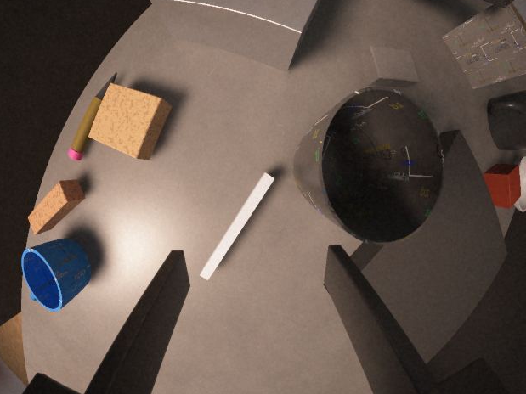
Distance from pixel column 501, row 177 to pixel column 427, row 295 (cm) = 19 centimeters
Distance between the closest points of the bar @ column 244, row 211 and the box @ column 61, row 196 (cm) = 15 centimeters
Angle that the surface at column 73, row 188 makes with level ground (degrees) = 90°
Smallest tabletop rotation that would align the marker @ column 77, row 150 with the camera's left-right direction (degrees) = 59°
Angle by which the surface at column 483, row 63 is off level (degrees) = 90°
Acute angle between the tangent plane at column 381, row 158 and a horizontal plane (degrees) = 85°
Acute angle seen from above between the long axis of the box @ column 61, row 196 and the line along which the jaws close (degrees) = 27°
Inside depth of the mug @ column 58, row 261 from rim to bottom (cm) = 6 centimeters
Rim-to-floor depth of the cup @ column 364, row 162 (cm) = 10 centimeters
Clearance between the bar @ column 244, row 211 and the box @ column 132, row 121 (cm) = 10 centimeters
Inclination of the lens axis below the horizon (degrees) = 83°
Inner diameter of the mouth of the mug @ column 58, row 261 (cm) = 7 centimeters
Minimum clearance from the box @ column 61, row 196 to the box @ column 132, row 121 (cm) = 6 centimeters
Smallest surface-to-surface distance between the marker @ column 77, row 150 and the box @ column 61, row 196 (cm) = 2 centimeters
